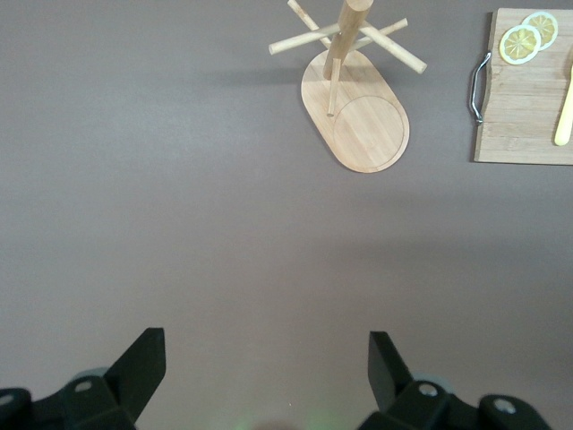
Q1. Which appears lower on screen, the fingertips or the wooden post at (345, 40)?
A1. the fingertips

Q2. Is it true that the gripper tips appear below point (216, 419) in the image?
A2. no

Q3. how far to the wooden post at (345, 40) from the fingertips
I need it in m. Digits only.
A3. 0.338

